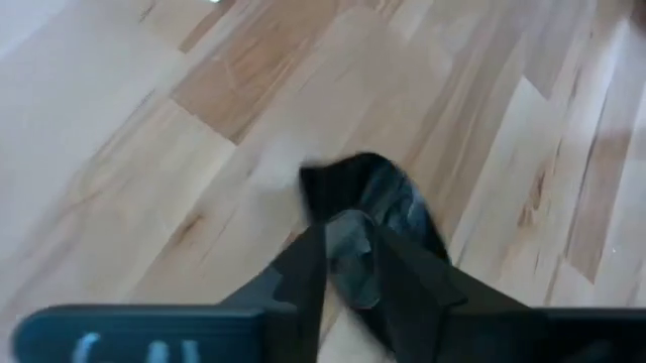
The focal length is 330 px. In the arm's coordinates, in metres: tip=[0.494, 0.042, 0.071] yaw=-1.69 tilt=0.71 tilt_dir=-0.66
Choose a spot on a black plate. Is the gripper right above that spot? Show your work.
Black plate: at (368, 216)
Where the gripper would land: (306, 248)
Error right in the picture ≈ 0.021 m
Error up in the picture ≈ 0.013 m
Picture right, in the arm's axes = (cos(yaw), sin(yaw)) = (cos(-1.69), sin(-1.69)) = (-0.119, -0.993)
Picture up, in the arm's axes = (-sin(yaw), cos(yaw)) = (0.993, -0.119)
Move = error right * picture right + error up * picture up = 0.021 * (-0.119, -0.993) + 0.013 * (0.993, -0.119) = (0.010, -0.022) m
New position = tip + move = (0.494, 0.042) + (0.010, -0.022) = (0.504, 0.020) m
Distance to move = sqrt(0.010^2 + (-0.022)^2) = 0.024 m
Lined up (within 0.02 m)? 0.024 >= 0.02, so no
